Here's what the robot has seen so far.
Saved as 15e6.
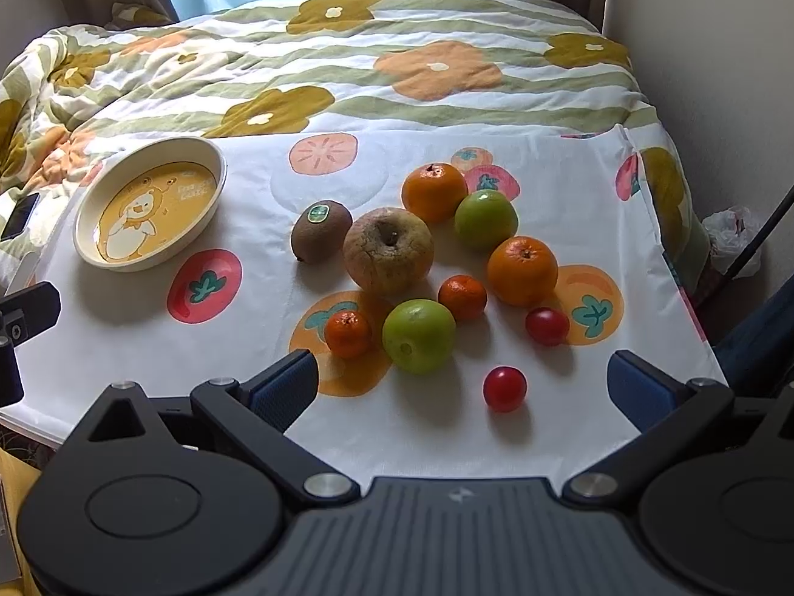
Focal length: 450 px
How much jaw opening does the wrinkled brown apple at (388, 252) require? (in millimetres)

73 millimeters

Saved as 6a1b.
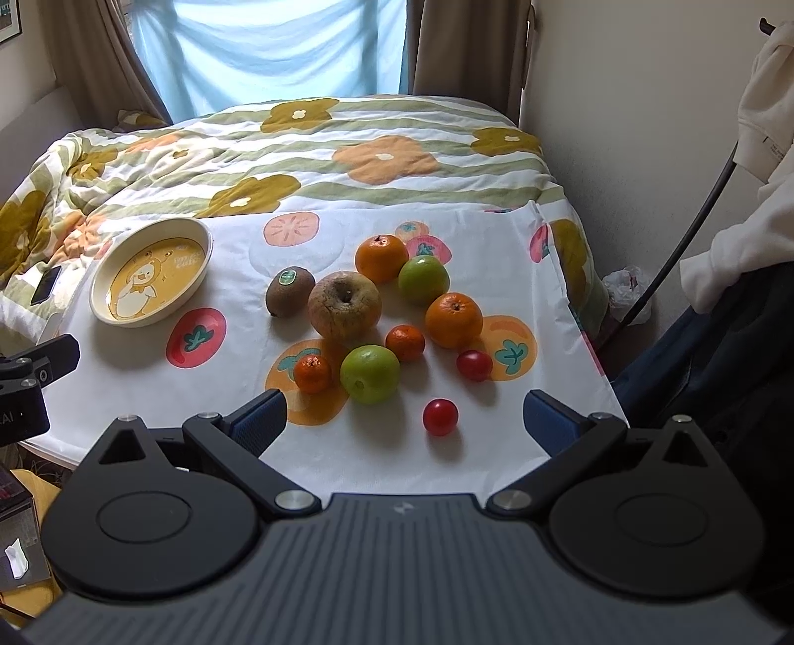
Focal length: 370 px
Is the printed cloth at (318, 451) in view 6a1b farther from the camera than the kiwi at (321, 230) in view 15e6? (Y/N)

N

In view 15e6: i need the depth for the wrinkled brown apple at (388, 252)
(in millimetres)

345 millimeters

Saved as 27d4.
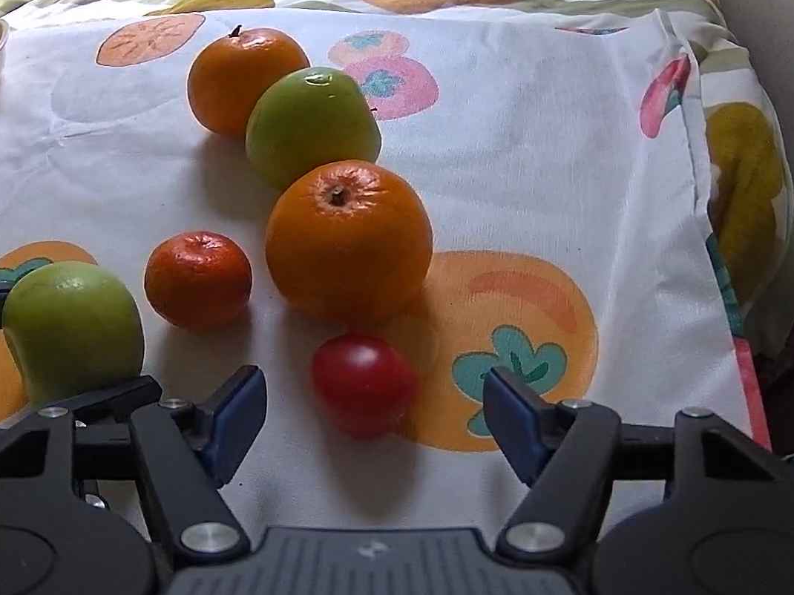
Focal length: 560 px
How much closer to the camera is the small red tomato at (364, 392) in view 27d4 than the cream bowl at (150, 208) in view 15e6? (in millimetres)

267 millimeters

